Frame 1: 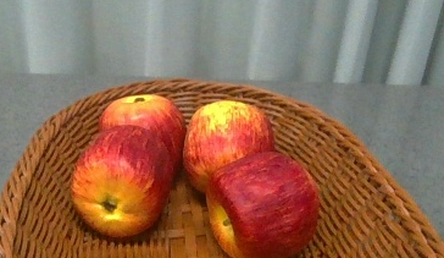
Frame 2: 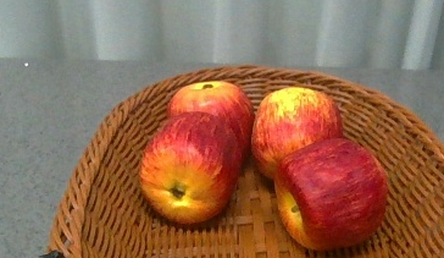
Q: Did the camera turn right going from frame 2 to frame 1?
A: Yes
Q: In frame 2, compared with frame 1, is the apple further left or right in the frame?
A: Right
